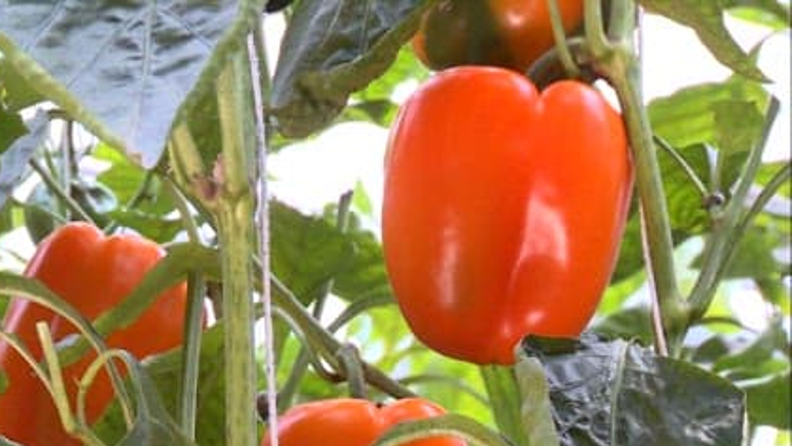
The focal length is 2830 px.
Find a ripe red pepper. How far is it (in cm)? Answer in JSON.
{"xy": [503, 210], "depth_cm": 94.3}
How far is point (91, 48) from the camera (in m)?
0.722
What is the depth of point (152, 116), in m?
0.692
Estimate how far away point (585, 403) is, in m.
0.879
